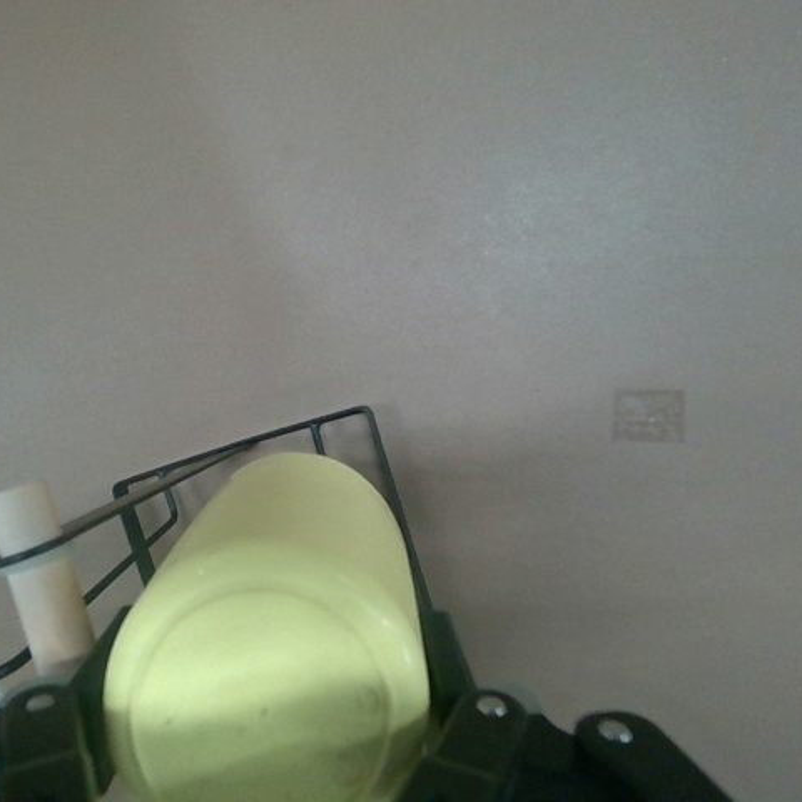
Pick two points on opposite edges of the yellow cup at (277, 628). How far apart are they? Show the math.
True size ≈ 5.3 cm
Endpoints: (121, 628), (418, 628)
Apparent size = 418 - 121 = 297 px
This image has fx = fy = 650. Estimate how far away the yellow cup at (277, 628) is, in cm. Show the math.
Distance from the camera = focal length * true size / apparent size = 650 * 5.3 / 297 = 11.6 cm
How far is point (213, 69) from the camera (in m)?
0.304
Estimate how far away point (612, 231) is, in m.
0.280
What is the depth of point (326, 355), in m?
0.304
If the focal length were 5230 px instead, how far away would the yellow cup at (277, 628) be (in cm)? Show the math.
Distance from the camera = focal length * true size / apparent size = 5230 * 5.3 / 297 = 93.3 cm
